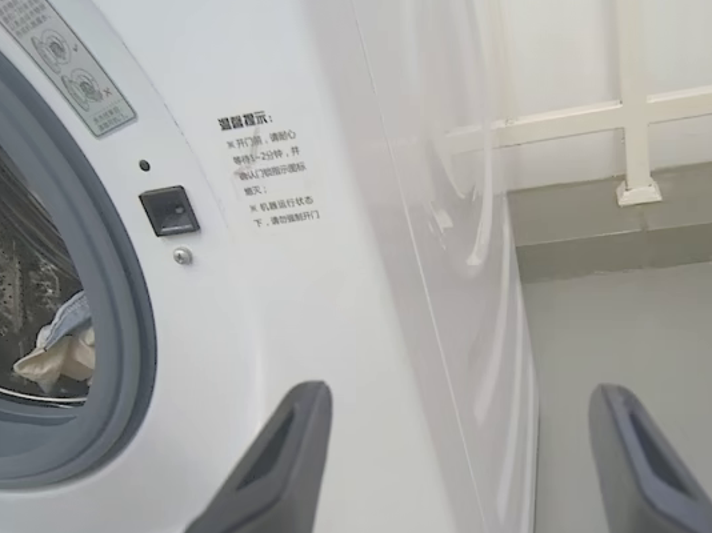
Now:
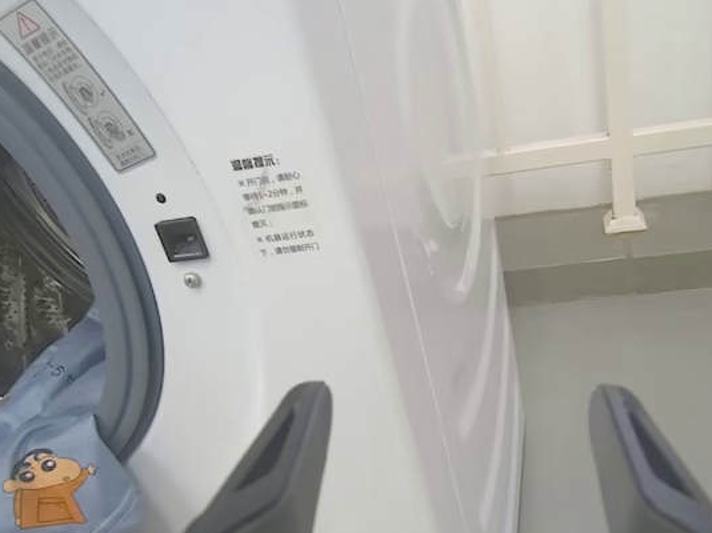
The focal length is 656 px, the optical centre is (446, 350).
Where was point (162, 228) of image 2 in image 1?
[147, 199]
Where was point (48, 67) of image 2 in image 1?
[15, 20]
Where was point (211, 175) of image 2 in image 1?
[197, 137]
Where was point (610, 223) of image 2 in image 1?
[623, 194]
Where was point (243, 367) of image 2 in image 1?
[241, 350]
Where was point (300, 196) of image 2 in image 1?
[297, 158]
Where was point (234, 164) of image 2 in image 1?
[221, 123]
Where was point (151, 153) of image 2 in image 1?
[131, 115]
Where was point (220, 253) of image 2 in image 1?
[212, 225]
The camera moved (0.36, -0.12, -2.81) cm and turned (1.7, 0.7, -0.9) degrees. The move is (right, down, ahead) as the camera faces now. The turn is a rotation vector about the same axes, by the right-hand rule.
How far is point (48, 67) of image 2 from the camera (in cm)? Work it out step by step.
Match in image 1: (15, 20)
Lens distortion: too large to triangulate
Depth ~ 29.6 cm
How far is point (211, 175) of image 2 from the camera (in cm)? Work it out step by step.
Match in image 1: (197, 137)
Lens distortion: small
Without the rotation = (197, 137) rotated by (-1.7, -0.7, 0.9) degrees = (193, 153)
Parallax in y = 153 - 175 = -22 px
Pixels from centre = 153 - 350 = -197 px
Depth = (focal length * move down - pixels from centre * move ahead) / parallax = (656 * (-0.12) - (-197) * (-2.81)) / (-22) = (-78.72 - 553.57) / (-22) = -632.29 / (-22) = 28.7 cm
